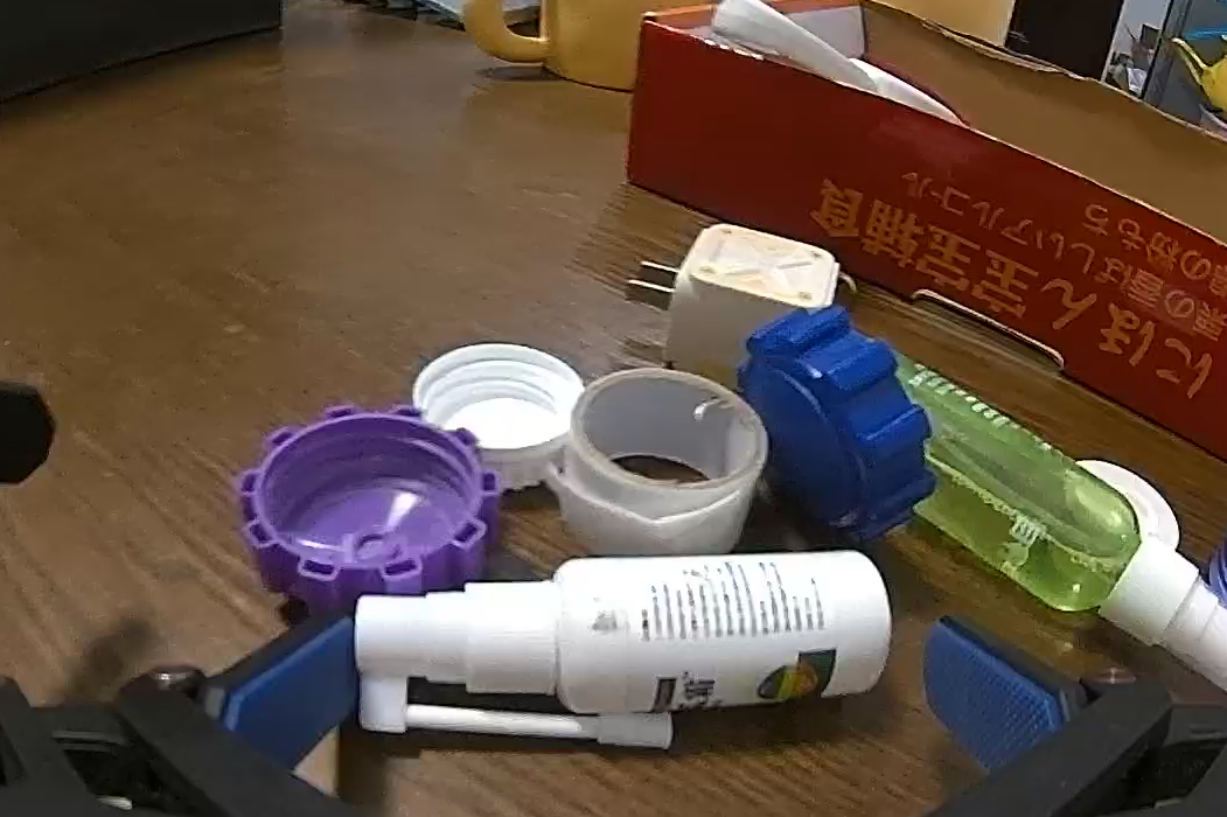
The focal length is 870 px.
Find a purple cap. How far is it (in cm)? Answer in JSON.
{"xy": [370, 508], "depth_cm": 17.8}
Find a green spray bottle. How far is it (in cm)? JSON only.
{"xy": [1030, 496], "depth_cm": 18.6}
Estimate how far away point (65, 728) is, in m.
0.072
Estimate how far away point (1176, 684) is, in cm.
17.5
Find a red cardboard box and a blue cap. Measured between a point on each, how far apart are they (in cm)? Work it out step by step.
Red cardboard box: pixel (1030, 263), depth ≈ 26.7 cm
Blue cap: pixel (837, 420), depth ≈ 17.2 cm
Gap across the image ≈ 10.3 cm
Depth gap = 26.7 - 17.2 = 9.5 cm
Total distance = √(gap across the image² + depth gap²) = √(10.3² + 9.5²) = 14.0 cm
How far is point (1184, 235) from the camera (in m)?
0.229
